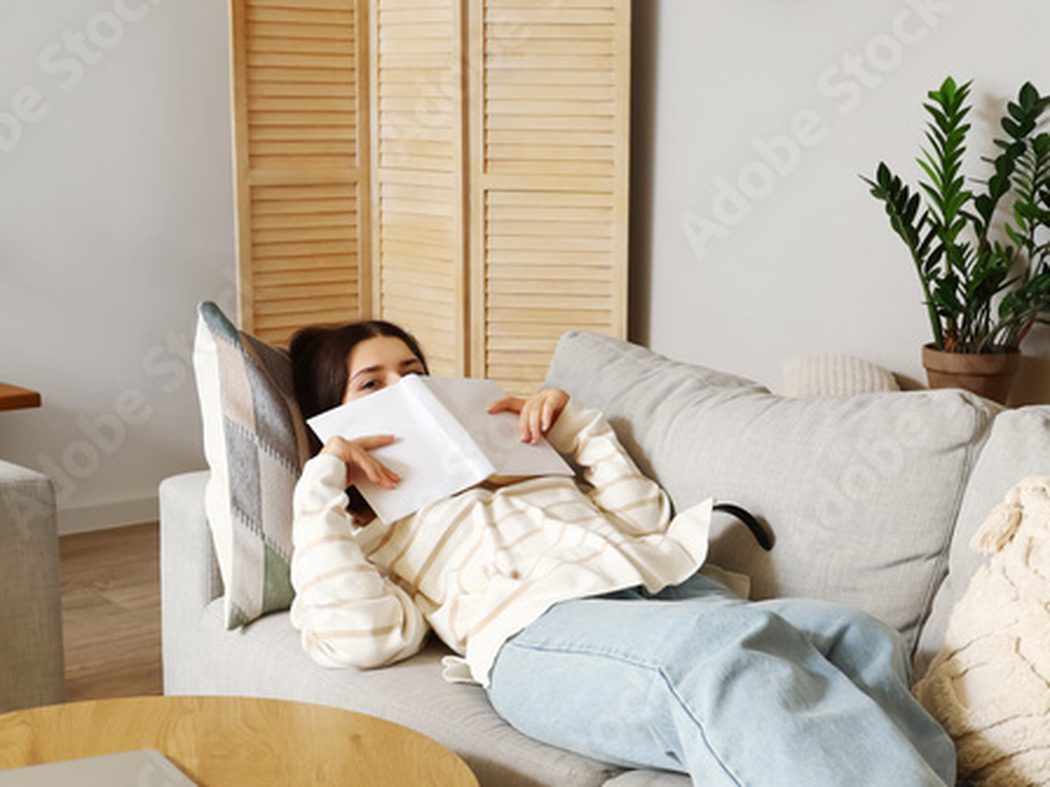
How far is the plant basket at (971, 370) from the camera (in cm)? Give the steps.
Endpoints: (922, 357), (1019, 365)
Physical span ≈ 20.2 cm
Apparent span = √((1019 - 922)² + (365 - 357)²) = 97 px
Focal length ≈ 1690 px
Depth = focal length × physical span / apparent span = 1690 × 20.2 / 97 = 351.9 cm
